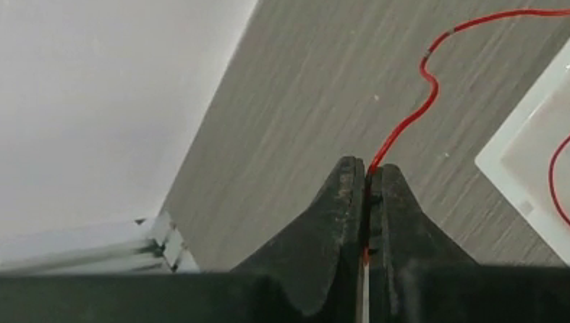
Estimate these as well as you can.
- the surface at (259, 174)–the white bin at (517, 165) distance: 0.298 m
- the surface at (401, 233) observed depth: 0.096 m
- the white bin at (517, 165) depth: 0.291 m
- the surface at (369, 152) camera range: 0.459 m
